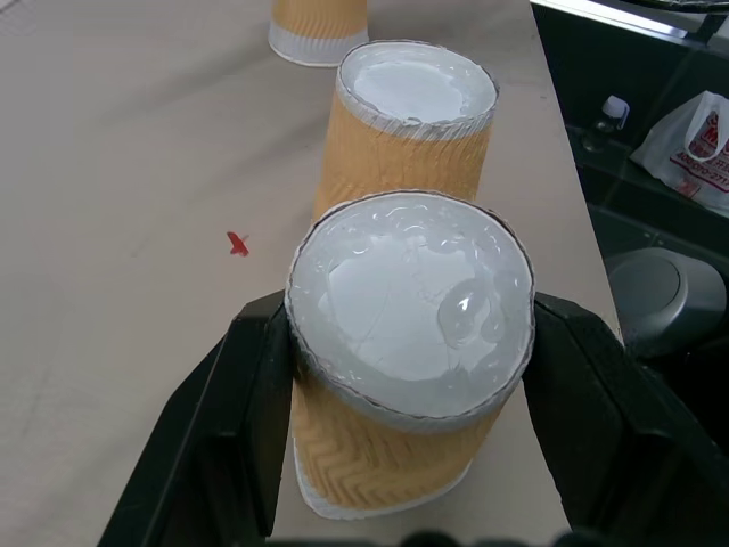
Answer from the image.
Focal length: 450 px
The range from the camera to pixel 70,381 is 14.8 cm.
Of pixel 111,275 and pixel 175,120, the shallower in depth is pixel 111,275.
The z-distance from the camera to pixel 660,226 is 95.8 cm.
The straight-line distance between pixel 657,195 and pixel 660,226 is 7.7 cm.
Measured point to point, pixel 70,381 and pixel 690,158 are 101.4 cm apart.
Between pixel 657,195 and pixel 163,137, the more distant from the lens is pixel 657,195.
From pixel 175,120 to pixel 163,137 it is 1.6 cm.
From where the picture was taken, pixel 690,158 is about 83.3 cm away.
